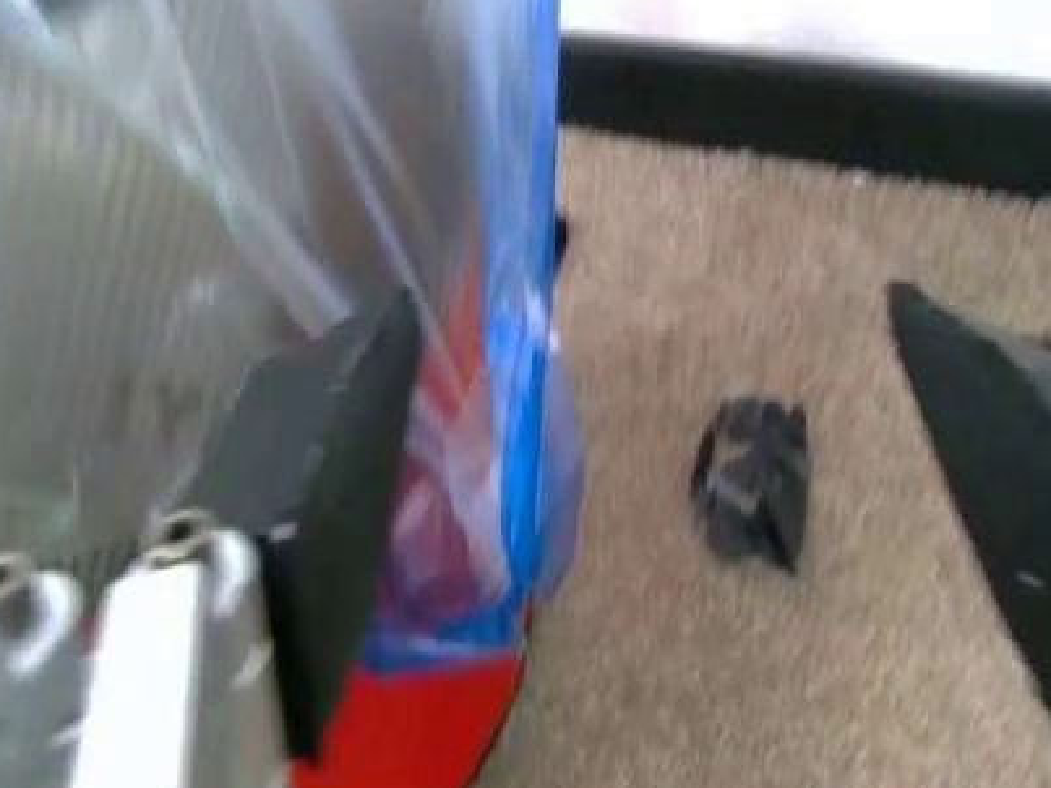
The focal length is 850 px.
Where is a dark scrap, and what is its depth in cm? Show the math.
Pixel: (754, 476)
Edge pixels: (691, 478), (808, 486)
Size in the image = sqrt((808 - 691)^2 + (486 - 478)^2) = 117 px
Real size ≈ 5.1 cm
Depth = focal length * real size / size in the image = 850 * 5.1 / 117 = 37.1 cm
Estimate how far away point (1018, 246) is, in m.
0.424
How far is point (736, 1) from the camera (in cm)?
46.8
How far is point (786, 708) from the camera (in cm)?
31.5
